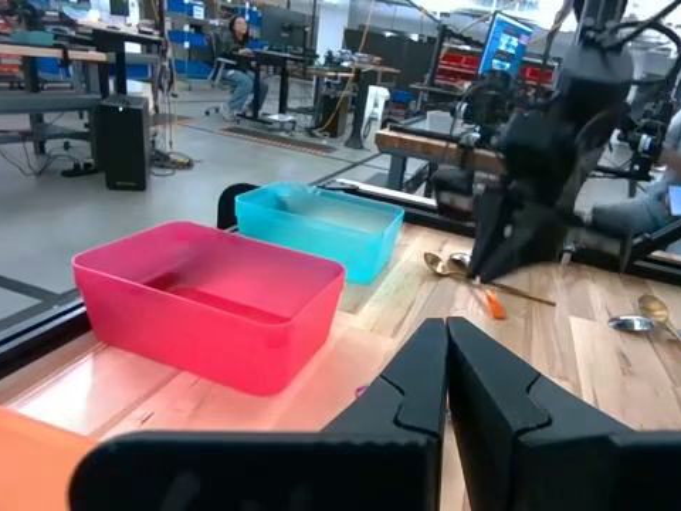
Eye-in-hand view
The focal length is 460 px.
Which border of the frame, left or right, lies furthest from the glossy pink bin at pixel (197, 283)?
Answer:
right
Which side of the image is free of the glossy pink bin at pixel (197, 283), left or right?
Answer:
right
